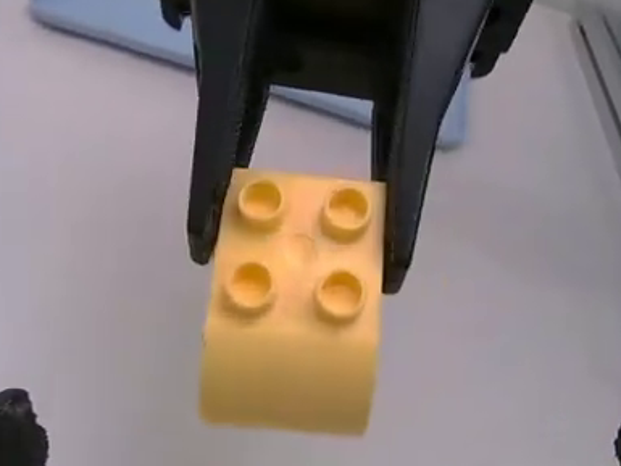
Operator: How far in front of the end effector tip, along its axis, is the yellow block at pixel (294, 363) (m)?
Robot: 0.017 m
